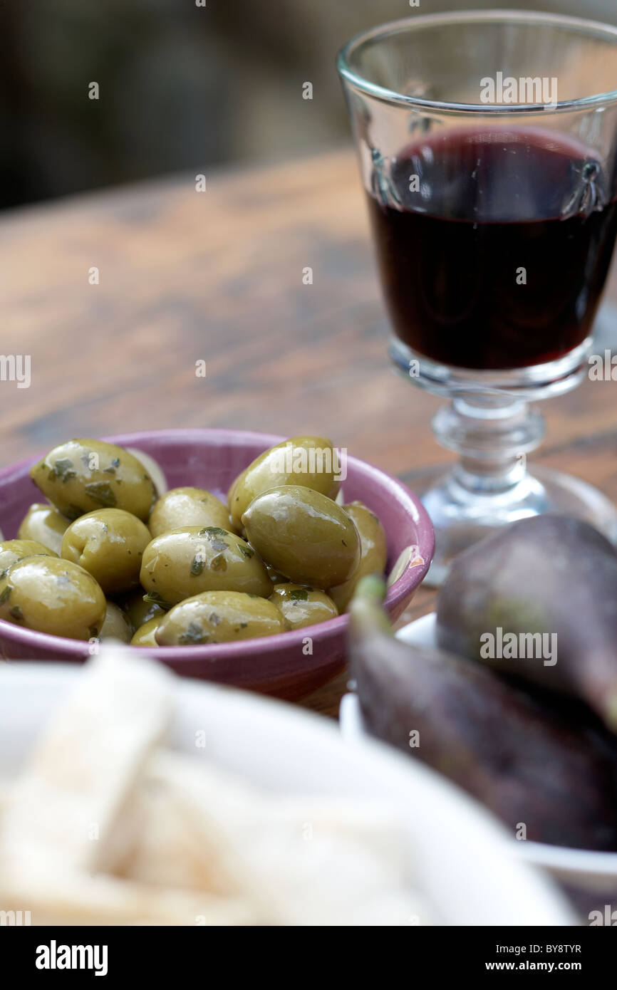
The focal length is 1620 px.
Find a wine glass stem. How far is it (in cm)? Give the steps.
Pixel: (488, 439)
Endpoints: (449, 403), (524, 474)
Size in the image = √((524 - 449)² + (474 - 403)²) = 103 px
Actual size ≈ 3.1 cm
Distance = focal length × actual size / size in the image = 1620 × 3.1 / 103 = 48.8 cm
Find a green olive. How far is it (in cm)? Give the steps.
Pixel: (219, 619)
Endpoints: (159, 626), (281, 613)
Size in the image = √((281 - 159)² + (626 - 613)²) = 123 px
Actual size ≈ 2.6 cm
Distance = focal length × actual size / size in the image = 1620 × 2.6 / 123 = 34.2 cm
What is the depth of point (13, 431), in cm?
50.5
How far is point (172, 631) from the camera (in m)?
0.340
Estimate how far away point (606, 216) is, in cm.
43.8
